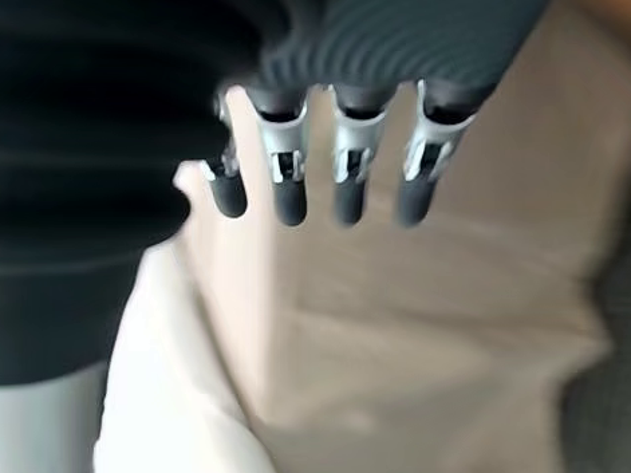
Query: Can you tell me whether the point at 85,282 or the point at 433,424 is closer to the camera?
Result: the point at 85,282
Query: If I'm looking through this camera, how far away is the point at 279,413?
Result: approx. 31.1cm
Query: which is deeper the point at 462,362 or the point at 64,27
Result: the point at 462,362
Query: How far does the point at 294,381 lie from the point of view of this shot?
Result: approx. 31.7cm
